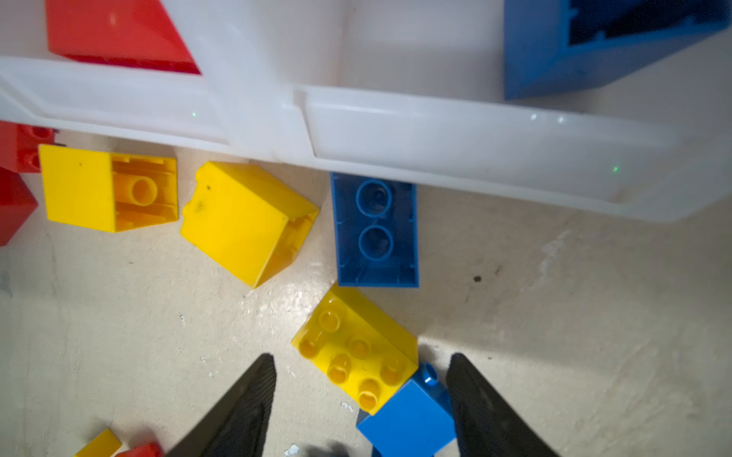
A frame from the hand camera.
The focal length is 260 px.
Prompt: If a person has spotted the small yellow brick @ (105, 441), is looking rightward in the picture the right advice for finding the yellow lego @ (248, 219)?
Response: yes

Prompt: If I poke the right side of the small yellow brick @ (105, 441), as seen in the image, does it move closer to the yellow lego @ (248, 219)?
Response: no

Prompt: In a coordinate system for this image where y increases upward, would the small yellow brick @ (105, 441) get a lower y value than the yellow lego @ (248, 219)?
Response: yes

